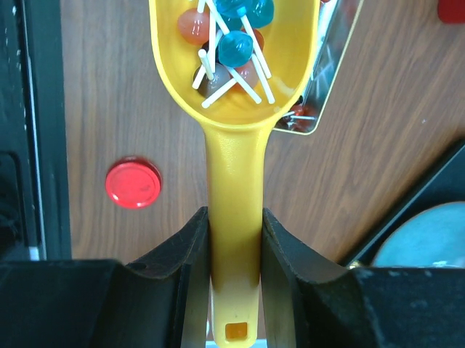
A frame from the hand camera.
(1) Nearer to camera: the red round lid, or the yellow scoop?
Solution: the yellow scoop
